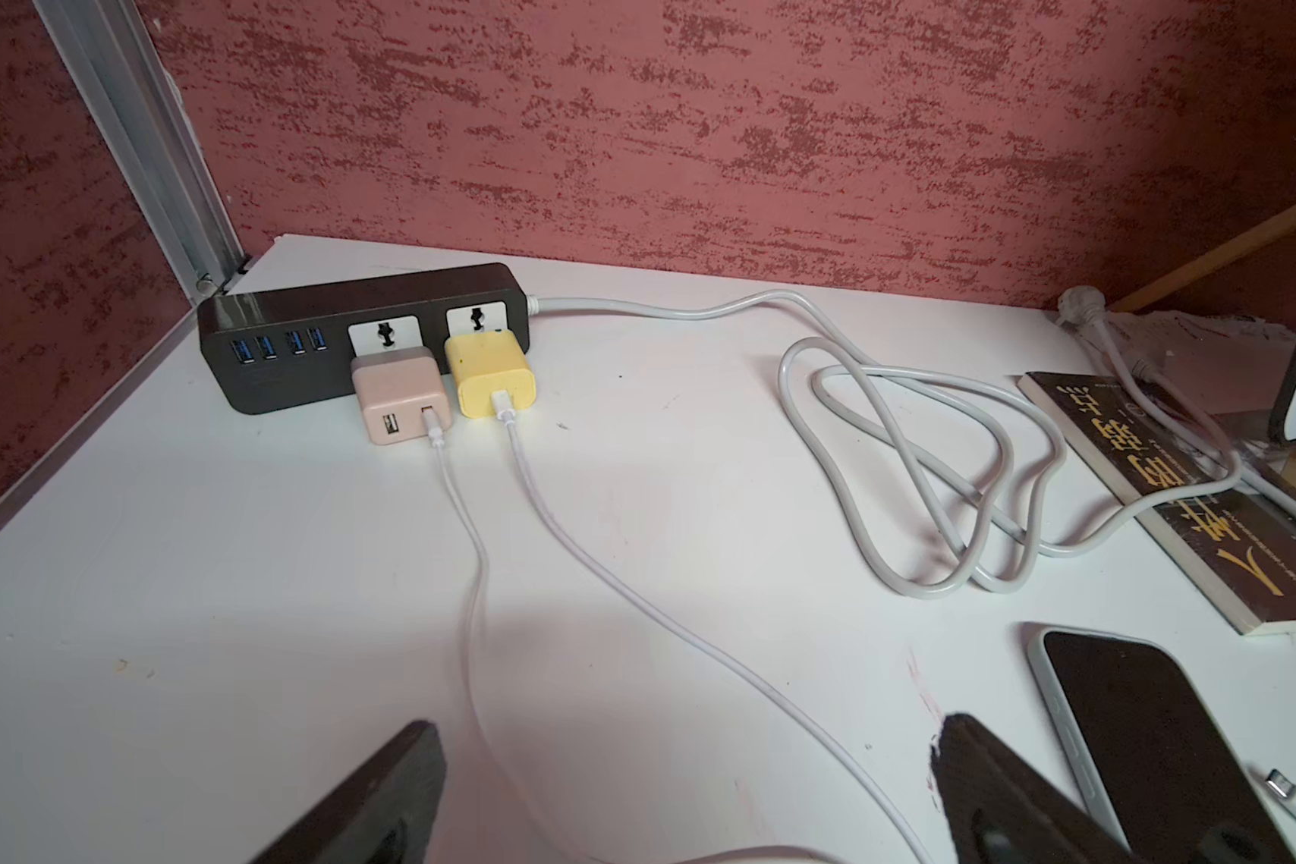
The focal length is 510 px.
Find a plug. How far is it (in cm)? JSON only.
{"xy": [399, 377], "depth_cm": 27.0}
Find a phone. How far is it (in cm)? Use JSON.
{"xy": [1168, 791], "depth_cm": 20.4}
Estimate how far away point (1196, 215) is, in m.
0.484
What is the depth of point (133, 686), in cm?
18.0
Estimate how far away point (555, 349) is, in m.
0.356
